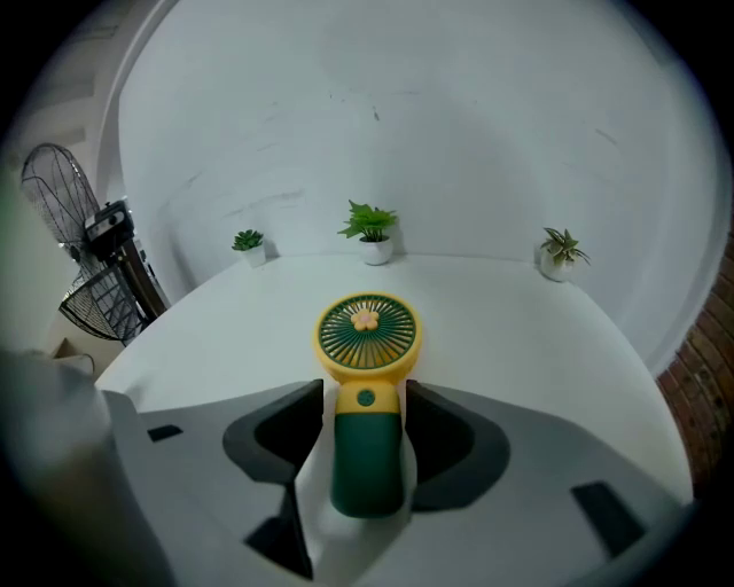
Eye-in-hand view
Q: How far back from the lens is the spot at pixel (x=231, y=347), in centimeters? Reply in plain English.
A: The depth of the spot at pixel (x=231, y=347) is 16.3 centimeters.
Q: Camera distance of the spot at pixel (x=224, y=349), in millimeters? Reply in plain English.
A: Along the camera's viewing axis, the spot at pixel (x=224, y=349) is 162 millimeters out.
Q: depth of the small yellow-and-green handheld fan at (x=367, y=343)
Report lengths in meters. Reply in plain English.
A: The depth of the small yellow-and-green handheld fan at (x=367, y=343) is 0.112 meters.
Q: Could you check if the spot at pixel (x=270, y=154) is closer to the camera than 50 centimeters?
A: Yes.
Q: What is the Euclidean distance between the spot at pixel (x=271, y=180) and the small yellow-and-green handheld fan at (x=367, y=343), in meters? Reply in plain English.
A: Measured in 3D, the distance from the spot at pixel (x=271, y=180) to the small yellow-and-green handheld fan at (x=367, y=343) is 0.391 meters.
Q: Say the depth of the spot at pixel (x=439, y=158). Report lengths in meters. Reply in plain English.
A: From the lens, the spot at pixel (x=439, y=158) is about 0.222 meters away.
